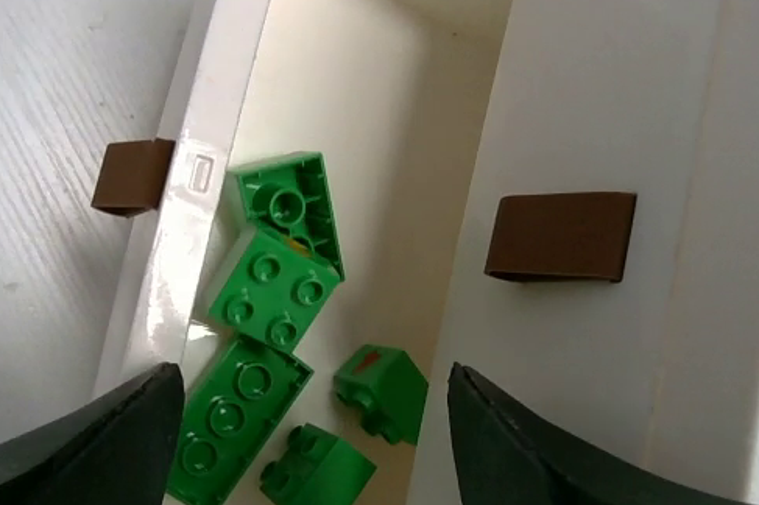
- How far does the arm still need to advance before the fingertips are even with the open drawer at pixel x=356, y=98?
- 5.4 inches or so.
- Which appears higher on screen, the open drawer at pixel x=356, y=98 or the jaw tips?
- The open drawer at pixel x=356, y=98 is higher in the photo.
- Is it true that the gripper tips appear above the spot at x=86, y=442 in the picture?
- Yes.
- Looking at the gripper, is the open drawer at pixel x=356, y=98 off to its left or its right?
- Right for the open drawer at pixel x=356, y=98.
